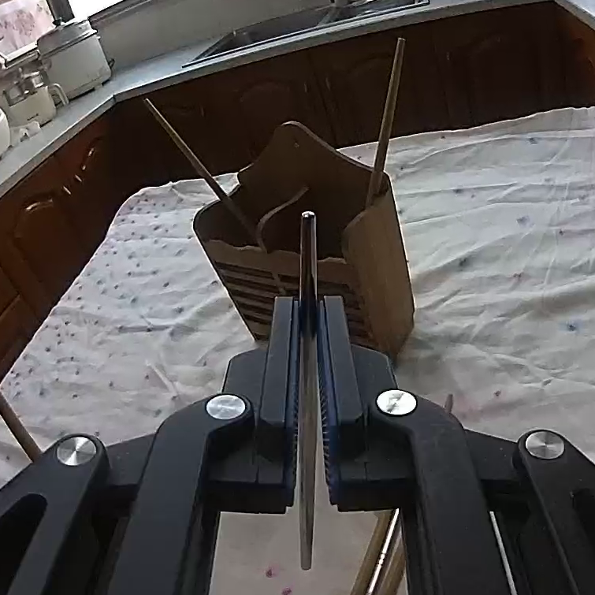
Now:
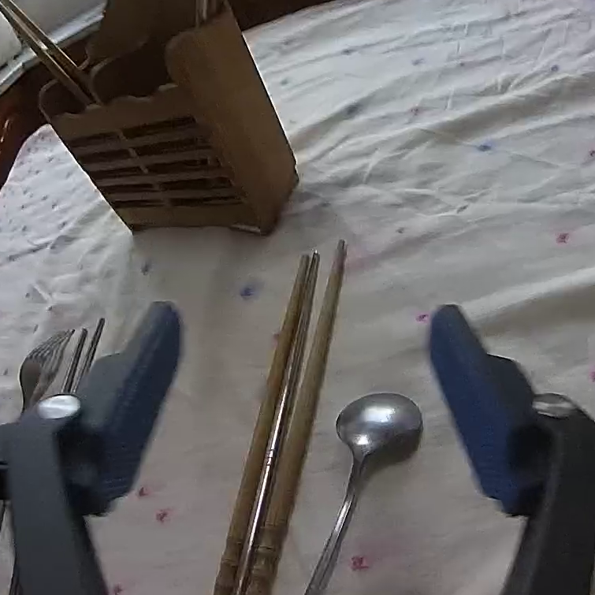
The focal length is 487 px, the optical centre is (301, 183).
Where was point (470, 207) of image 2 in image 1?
[553, 382]
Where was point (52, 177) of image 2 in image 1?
[161, 250]
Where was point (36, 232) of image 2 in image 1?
[149, 310]
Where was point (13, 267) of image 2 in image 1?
[125, 340]
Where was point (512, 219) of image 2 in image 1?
[583, 398]
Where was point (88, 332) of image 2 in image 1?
hidden
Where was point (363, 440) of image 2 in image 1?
hidden
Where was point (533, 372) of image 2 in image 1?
hidden
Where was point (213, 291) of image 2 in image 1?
hidden
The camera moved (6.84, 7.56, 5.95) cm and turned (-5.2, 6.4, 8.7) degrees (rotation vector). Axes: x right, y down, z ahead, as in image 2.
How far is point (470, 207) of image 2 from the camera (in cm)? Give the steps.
In image 1: (553, 382)
Lens distortion: too large to triangulate
Estimated depth ≈ 26.7 cm
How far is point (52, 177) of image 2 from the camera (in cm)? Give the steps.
In image 1: (161, 250)
Lens distortion: too large to triangulate
Estimated depth ≈ 56.4 cm
